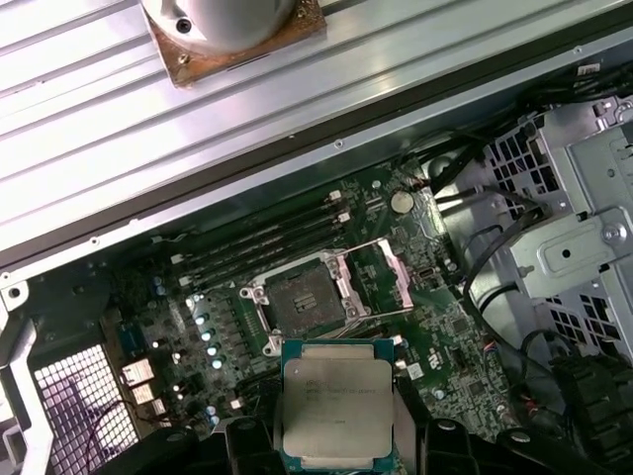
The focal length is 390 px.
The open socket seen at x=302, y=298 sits 350 millimetres from the camera.
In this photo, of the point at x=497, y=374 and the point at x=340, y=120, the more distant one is the point at x=497, y=374.
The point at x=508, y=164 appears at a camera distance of 334 millimetres.
